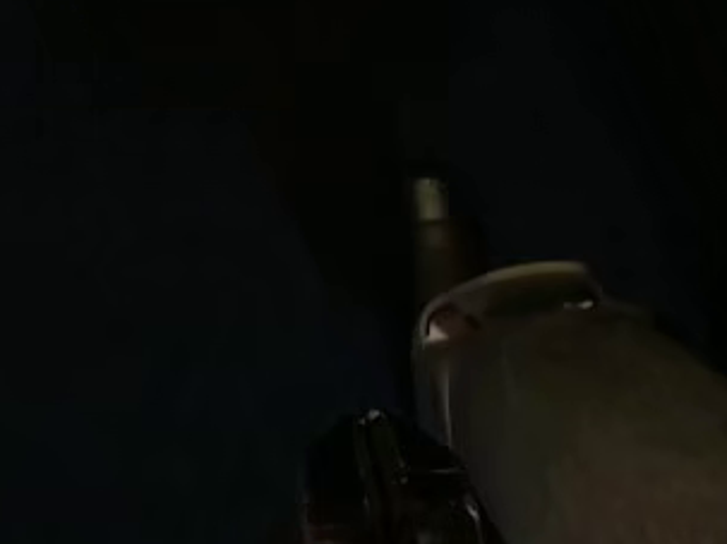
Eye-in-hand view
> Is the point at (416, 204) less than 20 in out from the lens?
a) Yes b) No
b) No
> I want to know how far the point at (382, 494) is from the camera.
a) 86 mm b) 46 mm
a) 86 mm
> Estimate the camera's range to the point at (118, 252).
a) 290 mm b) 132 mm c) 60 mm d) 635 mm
d) 635 mm
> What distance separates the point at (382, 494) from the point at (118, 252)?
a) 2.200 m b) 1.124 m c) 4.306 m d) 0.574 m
d) 0.574 m
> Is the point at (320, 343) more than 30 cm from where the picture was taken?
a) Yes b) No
a) Yes
